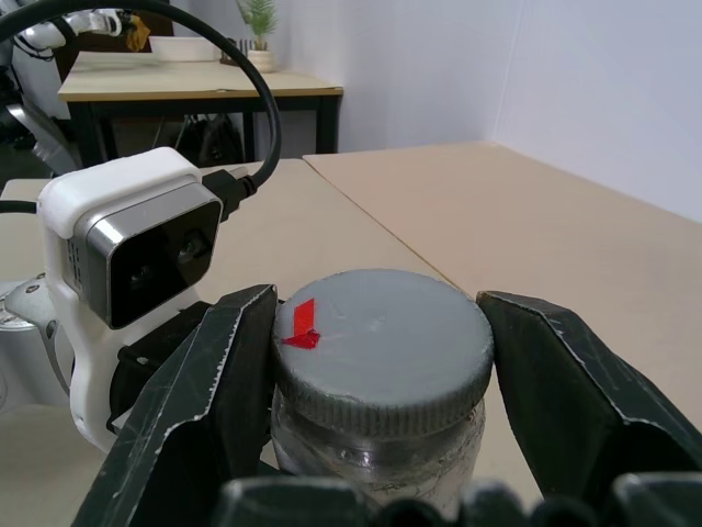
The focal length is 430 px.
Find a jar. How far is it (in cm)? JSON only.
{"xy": [378, 408], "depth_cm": 7.4}
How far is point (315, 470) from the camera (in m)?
0.086
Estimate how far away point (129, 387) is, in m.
0.152
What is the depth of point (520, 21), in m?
0.742
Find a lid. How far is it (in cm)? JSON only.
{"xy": [398, 365], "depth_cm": 8.2}
